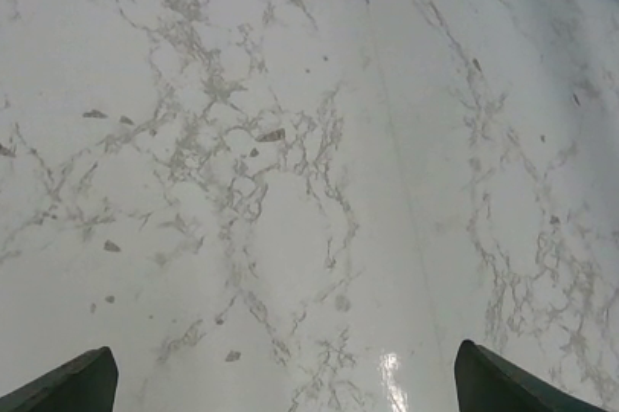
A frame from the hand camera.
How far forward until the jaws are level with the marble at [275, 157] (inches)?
10.8 inches
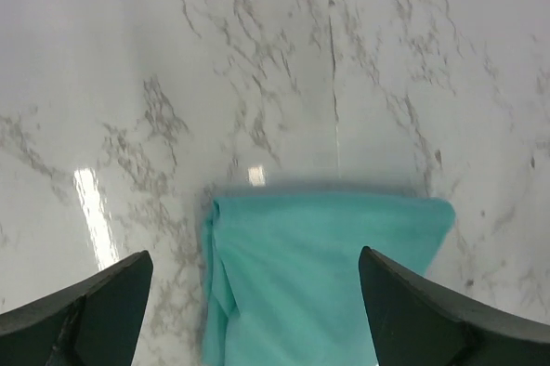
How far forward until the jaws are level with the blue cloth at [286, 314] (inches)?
2.1 inches
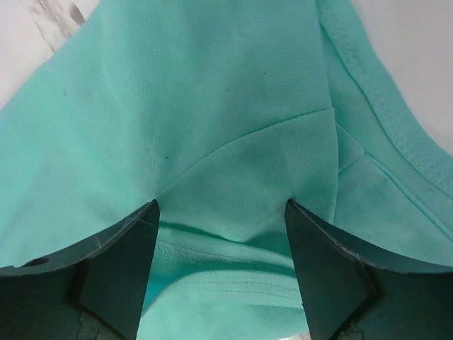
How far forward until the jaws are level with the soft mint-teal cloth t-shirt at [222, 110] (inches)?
1.2 inches
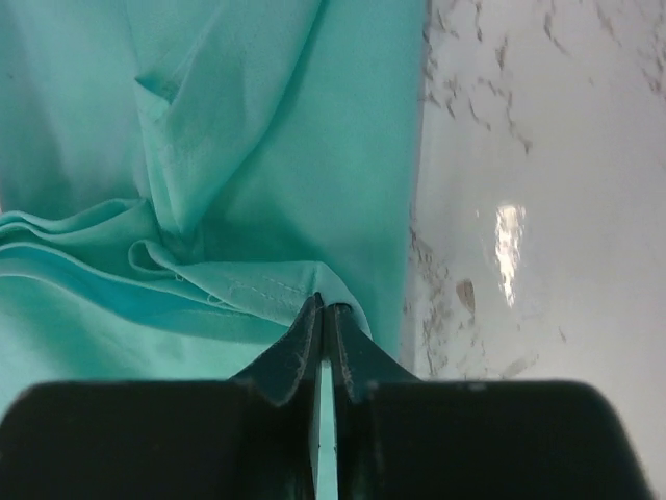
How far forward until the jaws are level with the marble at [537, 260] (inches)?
0.7 inches
